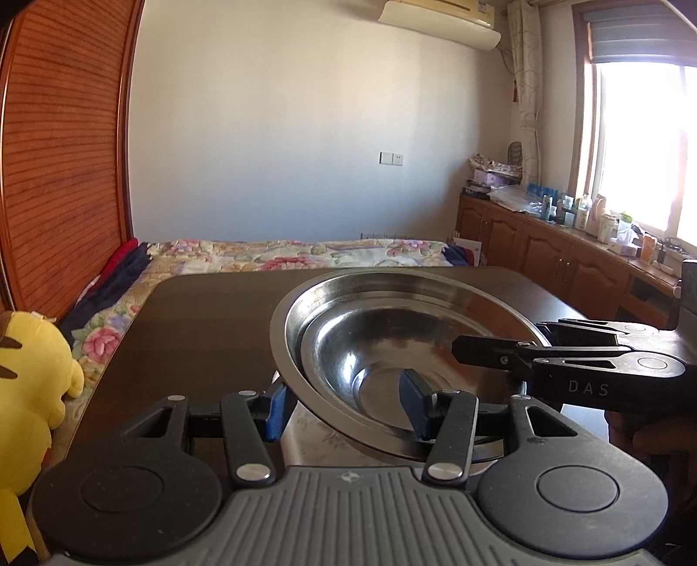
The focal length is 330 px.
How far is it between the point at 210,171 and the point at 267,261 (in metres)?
1.078

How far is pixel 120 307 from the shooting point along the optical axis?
0.742m

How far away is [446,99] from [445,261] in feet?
4.623

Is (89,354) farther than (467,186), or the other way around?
(467,186)

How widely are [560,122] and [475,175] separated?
30.45 inches

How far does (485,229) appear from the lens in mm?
2041

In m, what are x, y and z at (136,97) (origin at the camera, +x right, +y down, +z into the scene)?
(-1.450, -1.387, 1.489)

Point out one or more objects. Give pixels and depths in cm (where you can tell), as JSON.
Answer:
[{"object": "dark wooden table", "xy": [209, 314], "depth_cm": 38.2}, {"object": "floral bed", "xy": [296, 255], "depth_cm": 137.8}, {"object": "yellow plush toy", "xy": [31, 383]}, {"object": "white floral plate", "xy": [314, 440]}]

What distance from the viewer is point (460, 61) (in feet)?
5.966

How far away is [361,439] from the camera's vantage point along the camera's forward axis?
105 millimetres

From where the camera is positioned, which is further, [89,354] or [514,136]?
[514,136]

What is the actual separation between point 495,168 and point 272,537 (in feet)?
7.767

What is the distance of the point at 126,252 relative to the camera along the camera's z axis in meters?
1.010

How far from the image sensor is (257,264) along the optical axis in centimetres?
126.4

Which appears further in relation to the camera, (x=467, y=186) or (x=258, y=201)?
(x=467, y=186)

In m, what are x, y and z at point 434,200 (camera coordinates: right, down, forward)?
(0.621, -0.763, 2.292)

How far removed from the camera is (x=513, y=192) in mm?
1838

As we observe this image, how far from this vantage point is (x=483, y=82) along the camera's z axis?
191.0 centimetres
